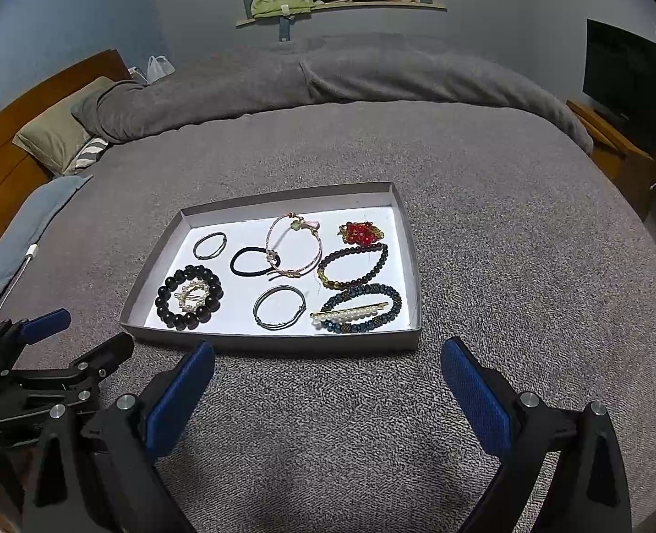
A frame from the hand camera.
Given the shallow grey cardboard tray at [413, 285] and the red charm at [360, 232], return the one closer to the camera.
The shallow grey cardboard tray is in front.
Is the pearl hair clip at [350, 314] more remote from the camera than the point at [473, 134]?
No
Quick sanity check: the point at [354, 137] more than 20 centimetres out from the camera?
Yes
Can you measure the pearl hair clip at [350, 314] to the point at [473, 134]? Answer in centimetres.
Estimated: 44.8 centimetres.
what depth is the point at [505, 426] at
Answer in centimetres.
The camera is 5.8 centimetres from the point at [505, 426].
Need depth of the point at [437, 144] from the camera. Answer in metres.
The point at [437, 144] sits about 0.433 metres away.
